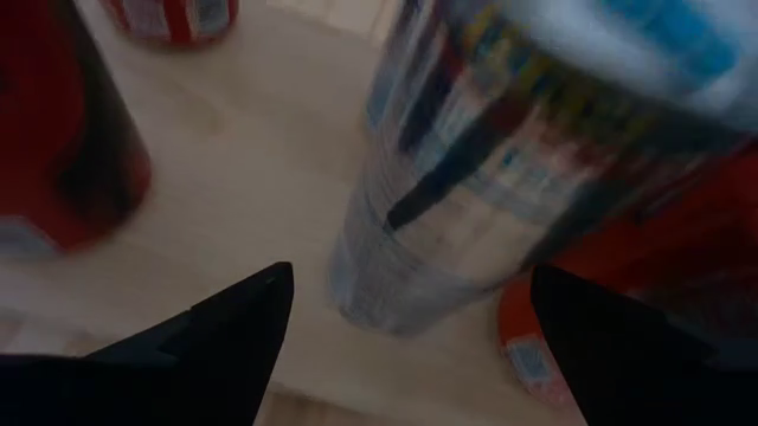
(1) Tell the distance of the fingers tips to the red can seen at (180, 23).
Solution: 170 mm
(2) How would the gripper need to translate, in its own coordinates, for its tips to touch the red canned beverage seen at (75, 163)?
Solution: 100 mm left; 32 mm up; 13 mm forward
